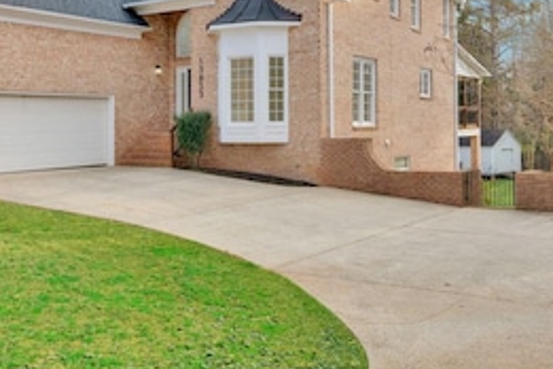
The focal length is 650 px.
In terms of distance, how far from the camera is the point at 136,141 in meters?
20.4

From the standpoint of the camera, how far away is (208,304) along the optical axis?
6.48m

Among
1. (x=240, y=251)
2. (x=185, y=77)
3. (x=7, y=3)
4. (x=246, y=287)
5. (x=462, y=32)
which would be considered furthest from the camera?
(x=462, y=32)

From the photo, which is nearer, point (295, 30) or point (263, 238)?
point (263, 238)

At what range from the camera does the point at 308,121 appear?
17.5 meters

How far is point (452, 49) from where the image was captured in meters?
24.4

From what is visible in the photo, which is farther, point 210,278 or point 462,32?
point 462,32

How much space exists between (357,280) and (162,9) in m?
14.3

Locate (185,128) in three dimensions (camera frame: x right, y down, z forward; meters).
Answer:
(-2.61, -1.68, 18.97)

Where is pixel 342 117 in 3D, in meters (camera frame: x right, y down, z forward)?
(1.87, -1.90, 17.94)

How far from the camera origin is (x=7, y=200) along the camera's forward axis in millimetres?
13375

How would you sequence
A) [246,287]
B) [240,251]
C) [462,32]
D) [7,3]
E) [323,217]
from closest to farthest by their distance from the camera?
1. [246,287]
2. [240,251]
3. [323,217]
4. [7,3]
5. [462,32]

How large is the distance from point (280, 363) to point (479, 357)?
1576 mm

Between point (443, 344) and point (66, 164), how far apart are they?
15.5 m

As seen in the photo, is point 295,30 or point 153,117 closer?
point 295,30

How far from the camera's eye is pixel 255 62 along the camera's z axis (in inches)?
705

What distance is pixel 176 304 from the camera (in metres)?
6.40

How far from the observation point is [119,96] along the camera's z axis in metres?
20.0

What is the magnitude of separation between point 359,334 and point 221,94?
1349 centimetres

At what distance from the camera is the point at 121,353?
504 centimetres

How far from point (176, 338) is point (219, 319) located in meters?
0.66

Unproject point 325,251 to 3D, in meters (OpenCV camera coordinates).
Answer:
(0.74, 0.95, 9.62)

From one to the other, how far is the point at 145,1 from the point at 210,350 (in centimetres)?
1667
